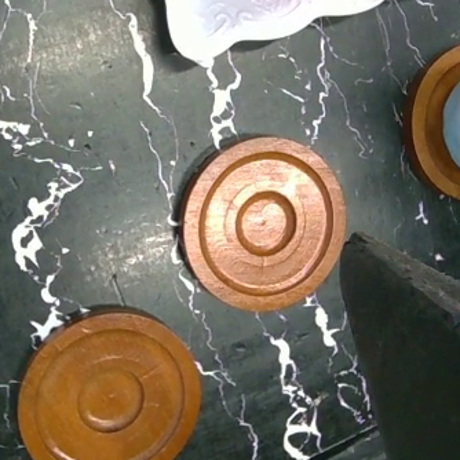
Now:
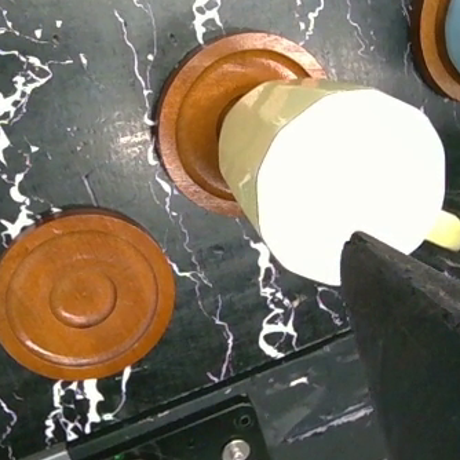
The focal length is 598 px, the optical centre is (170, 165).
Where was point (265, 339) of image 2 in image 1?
[289, 441]
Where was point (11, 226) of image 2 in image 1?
[41, 328]
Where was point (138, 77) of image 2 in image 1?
[162, 181]
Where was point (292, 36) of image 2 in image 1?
[300, 140]
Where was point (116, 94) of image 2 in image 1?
[142, 197]
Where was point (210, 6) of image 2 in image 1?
[225, 116]
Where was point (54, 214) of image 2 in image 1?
[83, 314]
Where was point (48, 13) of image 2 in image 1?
[81, 124]
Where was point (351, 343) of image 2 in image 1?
[375, 443]
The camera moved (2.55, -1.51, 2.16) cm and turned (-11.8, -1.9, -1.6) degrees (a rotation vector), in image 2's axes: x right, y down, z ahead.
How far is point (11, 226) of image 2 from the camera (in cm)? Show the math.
Match in image 1: (41, 328)
Lens distortion: small
Corrected for the turn = (41, 328) rotated by (11.8, 1.9, 1.6) degrees = (63, 197)
Shift in x = 63 - 11 = 52 px
Pixels from centre = 63 - 170 = -107 px
Depth = (focal length × move right - pixels from centre × move ahead) / shift = (598 × 2.55 - (-107) × 2.16) / 52 = (1524.9 - (-231.12)) / 52 = 1756.02 / 52 = 33.8 cm
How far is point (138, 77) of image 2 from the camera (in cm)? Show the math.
Match in image 1: (162, 181)
Lens distortion: small
Corrected for the turn = (162, 181) rotated by (11.8, 1.9, 1.6) degrees = (183, 57)
Shift in x = 183 - 138 = 45 px
Pixels from centre = 183 - 170 = 13 px
Depth = (focal length × move right - pixels from centre × move ahead) / shift = (598 × 2.55 - 13 × 2.16) / 45 = (1524.9 - 28.08) / 45 = 1496.82 / 45 = 33.3 cm
